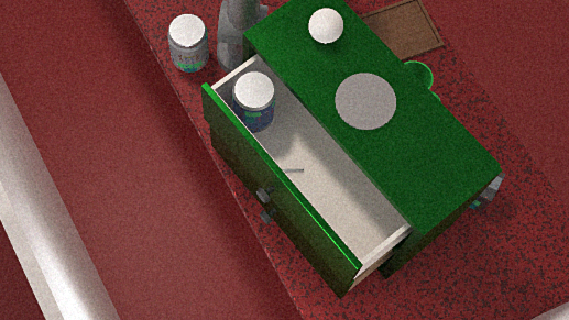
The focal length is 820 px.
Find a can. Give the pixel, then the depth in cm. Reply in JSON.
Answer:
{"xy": [254, 100], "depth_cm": 137.9}

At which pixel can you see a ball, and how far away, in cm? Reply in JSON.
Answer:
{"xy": [326, 25], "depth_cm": 132.0}

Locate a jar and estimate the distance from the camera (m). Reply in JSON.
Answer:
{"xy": [188, 43], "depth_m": 1.601}

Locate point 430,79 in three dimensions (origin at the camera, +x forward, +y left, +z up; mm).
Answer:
(1629, -286, 158)

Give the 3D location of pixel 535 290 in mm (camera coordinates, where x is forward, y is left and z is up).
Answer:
(1595, -475, -248)

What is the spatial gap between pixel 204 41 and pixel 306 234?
1.545ft

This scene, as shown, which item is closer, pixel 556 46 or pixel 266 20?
pixel 266 20

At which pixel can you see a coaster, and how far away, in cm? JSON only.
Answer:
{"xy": [365, 101], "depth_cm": 133.3}

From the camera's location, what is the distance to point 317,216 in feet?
4.225

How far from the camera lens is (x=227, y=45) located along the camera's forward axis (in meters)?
1.677

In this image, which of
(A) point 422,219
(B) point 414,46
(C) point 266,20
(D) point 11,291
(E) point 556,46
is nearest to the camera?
(A) point 422,219

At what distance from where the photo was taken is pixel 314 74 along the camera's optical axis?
134.9cm

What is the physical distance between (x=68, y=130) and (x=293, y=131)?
108.6 centimetres

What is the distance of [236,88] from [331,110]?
0.565 feet

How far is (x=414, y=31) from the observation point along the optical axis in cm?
176.5

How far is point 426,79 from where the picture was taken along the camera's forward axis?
165.9 centimetres

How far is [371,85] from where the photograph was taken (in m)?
1.343

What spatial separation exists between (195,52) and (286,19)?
0.998 feet

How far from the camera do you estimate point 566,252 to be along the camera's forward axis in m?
1.623

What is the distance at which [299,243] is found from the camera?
5.027 feet

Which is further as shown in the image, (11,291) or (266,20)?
(11,291)
